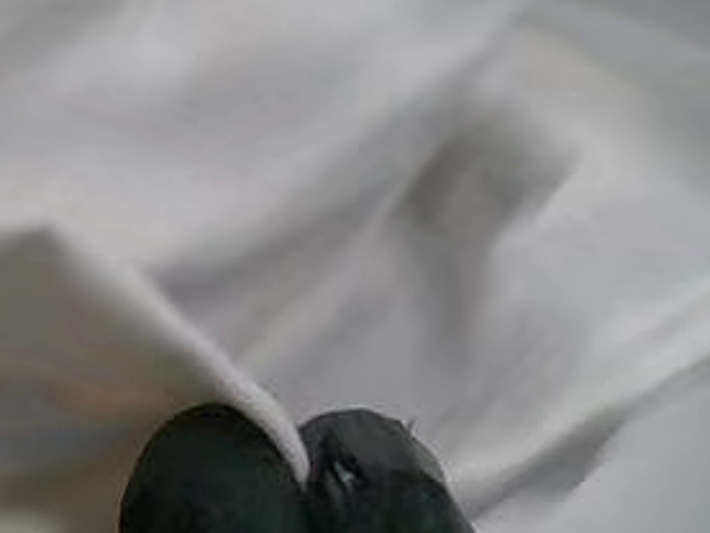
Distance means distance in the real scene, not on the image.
distance the spot at pixel (x=567, y=352) to the spot at pixel (x=675, y=370) = 0.024 m
distance the spot at pixel (x=706, y=242) to the spot at pixel (x=60, y=254) = 0.158 m
distance the spot at pixel (x=419, y=331) to the spot at pixel (x=706, y=380) = 0.060 m
estimated depth of the spot at pixel (x=60, y=254) = 0.085 m
the spot at pixel (x=567, y=352) z distance from camera = 0.180 m
depth of the spot at pixel (x=695, y=454) = 0.180 m
